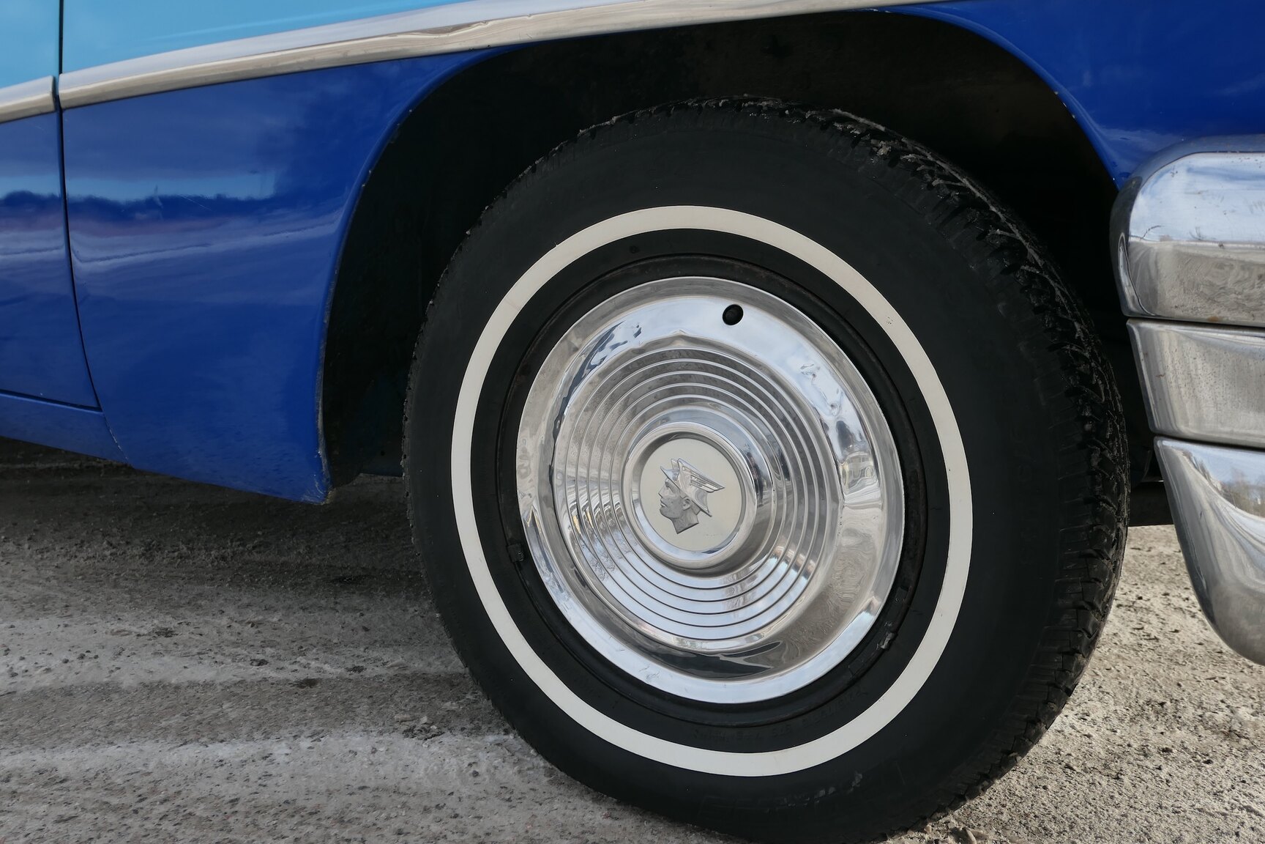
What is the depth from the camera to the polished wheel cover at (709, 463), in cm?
89.3
